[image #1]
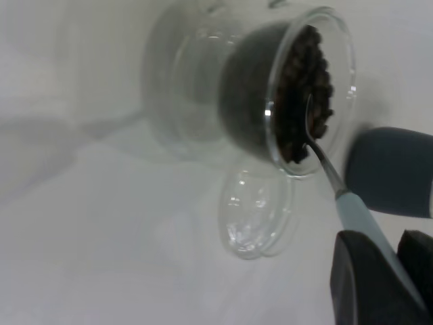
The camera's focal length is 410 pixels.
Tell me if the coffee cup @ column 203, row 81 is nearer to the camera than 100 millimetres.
no
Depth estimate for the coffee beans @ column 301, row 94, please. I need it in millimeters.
222 millimetres
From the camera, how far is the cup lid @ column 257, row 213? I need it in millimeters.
353 millimetres
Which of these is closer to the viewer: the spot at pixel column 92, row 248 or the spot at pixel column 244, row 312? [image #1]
the spot at pixel column 92, row 248
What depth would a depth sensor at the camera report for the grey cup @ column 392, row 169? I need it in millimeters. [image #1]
408 millimetres
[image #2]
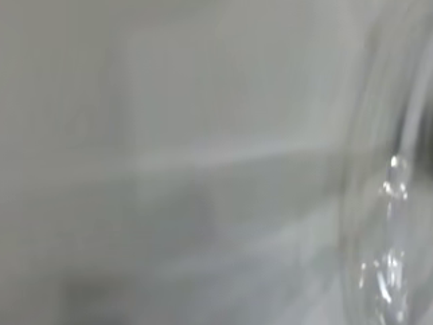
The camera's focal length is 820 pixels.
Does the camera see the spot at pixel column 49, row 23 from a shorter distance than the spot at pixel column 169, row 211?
yes
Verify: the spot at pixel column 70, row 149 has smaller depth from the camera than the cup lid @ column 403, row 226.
yes
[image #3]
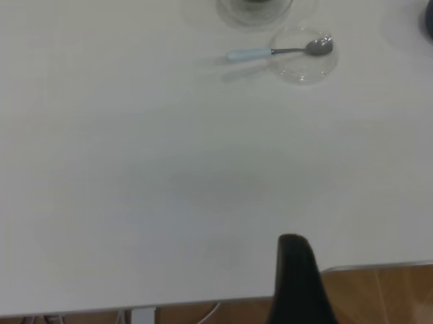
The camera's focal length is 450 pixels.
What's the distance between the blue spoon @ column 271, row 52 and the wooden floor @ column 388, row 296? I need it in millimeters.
1111 millimetres
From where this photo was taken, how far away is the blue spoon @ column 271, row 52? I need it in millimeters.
576 millimetres
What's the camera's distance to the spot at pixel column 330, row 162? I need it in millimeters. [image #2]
167 millimetres
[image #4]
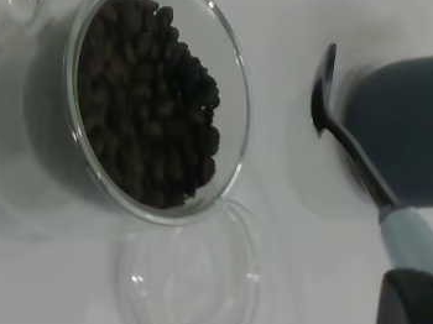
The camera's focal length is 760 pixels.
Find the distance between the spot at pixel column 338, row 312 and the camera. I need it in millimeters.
465 millimetres
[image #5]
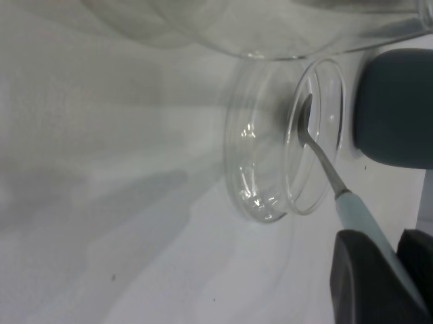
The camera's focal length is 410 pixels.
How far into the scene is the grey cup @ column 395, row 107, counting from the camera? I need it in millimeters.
302 millimetres
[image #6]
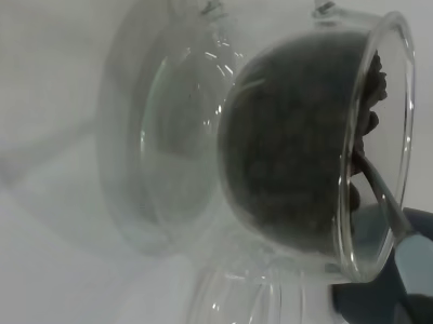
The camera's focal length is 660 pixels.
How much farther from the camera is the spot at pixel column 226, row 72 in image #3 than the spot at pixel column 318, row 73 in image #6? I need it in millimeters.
365 millimetres
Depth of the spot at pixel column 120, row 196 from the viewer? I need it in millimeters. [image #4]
238 millimetres
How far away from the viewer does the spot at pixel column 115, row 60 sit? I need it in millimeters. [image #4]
251 millimetres
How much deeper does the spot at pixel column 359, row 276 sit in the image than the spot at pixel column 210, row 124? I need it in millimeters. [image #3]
901 millimetres
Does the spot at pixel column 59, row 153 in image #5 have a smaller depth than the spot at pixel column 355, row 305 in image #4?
yes
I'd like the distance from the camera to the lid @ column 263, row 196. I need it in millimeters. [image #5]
228 millimetres
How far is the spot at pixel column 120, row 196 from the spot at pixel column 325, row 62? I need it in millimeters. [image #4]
270 millimetres
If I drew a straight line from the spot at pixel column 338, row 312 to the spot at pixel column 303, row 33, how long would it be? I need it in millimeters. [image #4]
171 millimetres
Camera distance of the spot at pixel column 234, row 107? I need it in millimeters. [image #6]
228 millimetres
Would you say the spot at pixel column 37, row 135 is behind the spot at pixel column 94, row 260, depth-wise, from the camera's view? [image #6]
no
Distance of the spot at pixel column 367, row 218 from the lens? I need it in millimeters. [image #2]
189 millimetres
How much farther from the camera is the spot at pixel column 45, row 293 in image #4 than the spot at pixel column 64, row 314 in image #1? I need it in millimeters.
81 millimetres
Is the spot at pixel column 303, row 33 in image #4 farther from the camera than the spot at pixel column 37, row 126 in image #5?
yes
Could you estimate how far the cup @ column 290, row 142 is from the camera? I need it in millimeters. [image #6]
205 millimetres
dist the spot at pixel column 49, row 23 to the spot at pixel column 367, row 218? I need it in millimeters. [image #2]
110 millimetres
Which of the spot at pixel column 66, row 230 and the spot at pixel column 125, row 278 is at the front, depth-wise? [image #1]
the spot at pixel column 66, row 230
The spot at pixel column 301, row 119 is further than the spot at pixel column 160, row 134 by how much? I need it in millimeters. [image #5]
98 millimetres
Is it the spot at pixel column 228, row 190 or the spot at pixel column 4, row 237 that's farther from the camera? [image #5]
the spot at pixel column 228, row 190
